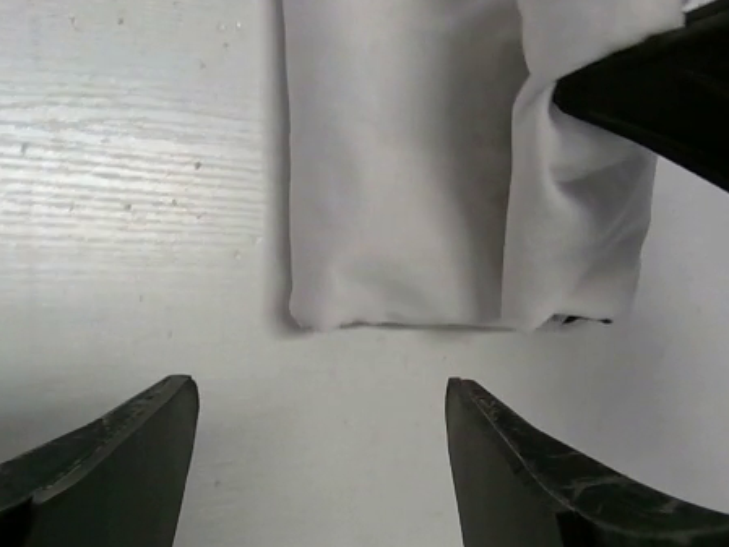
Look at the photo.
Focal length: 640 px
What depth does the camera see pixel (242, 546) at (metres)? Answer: 0.276 m.
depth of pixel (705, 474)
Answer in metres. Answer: 0.452 m.
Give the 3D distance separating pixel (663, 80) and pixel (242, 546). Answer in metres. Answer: 0.245 m.
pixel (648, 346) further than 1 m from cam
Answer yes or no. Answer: No.
